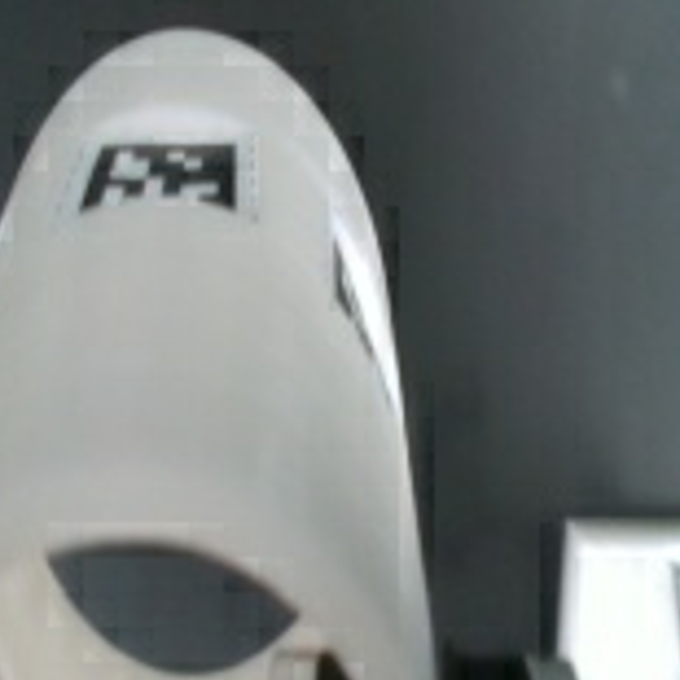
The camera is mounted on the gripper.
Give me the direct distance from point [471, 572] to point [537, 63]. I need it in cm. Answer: ~9.9 cm
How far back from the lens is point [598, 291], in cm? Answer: 23.2 cm.
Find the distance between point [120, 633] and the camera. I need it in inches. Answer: 8.9 in, roughly.
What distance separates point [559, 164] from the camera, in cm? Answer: It's 22.5 cm away.
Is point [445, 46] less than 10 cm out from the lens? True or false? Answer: false
